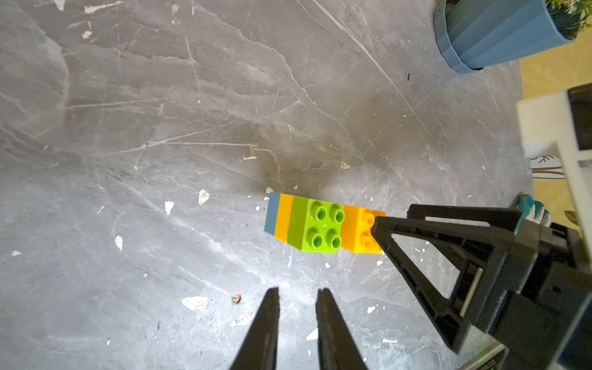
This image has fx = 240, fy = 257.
Between point x=180, y=270 and the green brick at x=317, y=229, the distance is 5.1 inches.
The distance between the lens and point x=516, y=22 is 11.8 inches.
The camera is separated from the green brick at x=317, y=229 by 7.0 inches.
The scene depth at point x=187, y=21 is 8.6 inches.
From the camera's viewpoint, the closer of point x=195, y=325 and point x=396, y=72 is point x=195, y=325.
Of point x=180, y=270 and point x=441, y=129, the one nearer the lens is point x=180, y=270.
The distance between the lens and point x=473, y=191 is 16.2 inches.
